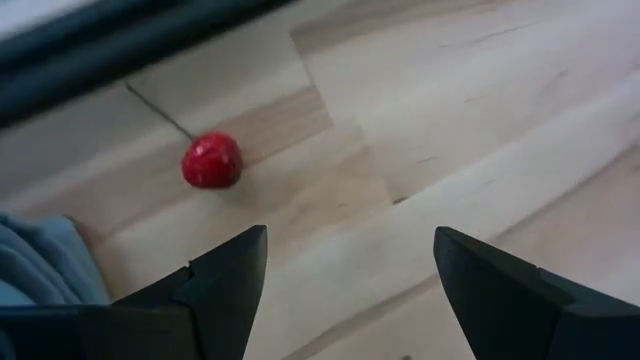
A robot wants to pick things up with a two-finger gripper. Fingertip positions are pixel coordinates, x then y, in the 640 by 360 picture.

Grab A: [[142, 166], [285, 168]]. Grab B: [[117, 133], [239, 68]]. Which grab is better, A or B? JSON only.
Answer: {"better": "A", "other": "misses"}

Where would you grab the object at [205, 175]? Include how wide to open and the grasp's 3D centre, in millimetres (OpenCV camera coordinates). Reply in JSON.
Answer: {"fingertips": [[214, 107], [217, 214]], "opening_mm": 43, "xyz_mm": [-43, -9, 130]}

